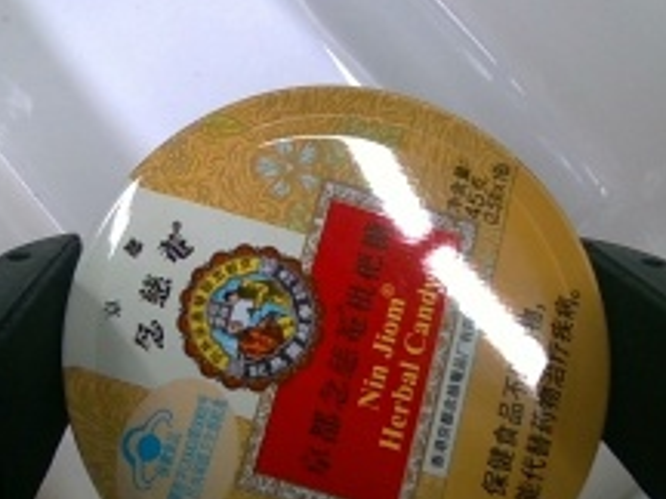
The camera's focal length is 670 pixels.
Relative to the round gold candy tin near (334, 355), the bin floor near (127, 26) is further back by 0.144 metres.
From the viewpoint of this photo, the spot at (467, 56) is 0.237 metres away.
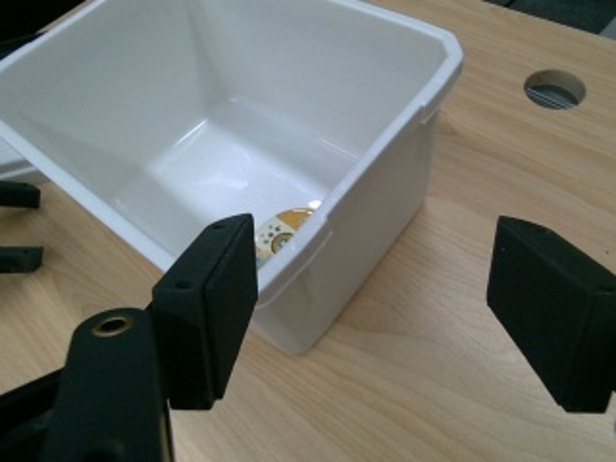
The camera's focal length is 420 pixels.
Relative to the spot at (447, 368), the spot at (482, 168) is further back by 0.066 metres.
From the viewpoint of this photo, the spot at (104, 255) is 0.340 metres away.
